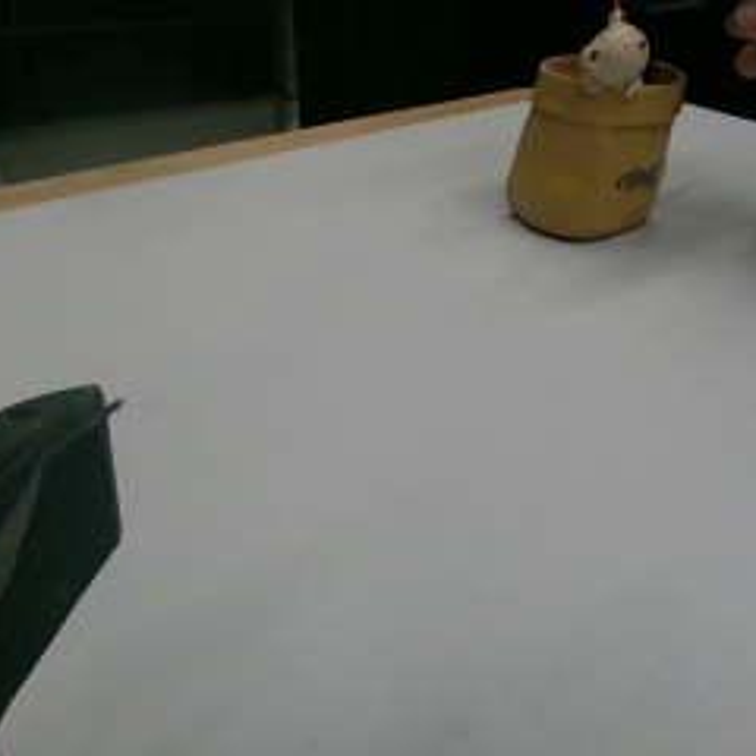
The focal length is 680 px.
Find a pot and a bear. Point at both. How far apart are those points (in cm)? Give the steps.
Pot: pixel (593, 149), depth ≈ 33.0 cm
Bear: pixel (618, 58), depth ≈ 30.1 cm
Difference across the image ≈ 3.1 cm
Depth difference = 33.0 − 30.1 = 2.9 cm
Straight-line distance = √(difference across the image² + depth difference²) = √(3.1² + 2.9²) = 4.2 cm
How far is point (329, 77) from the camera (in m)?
1.797
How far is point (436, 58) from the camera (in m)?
1.543
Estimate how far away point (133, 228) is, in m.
0.359
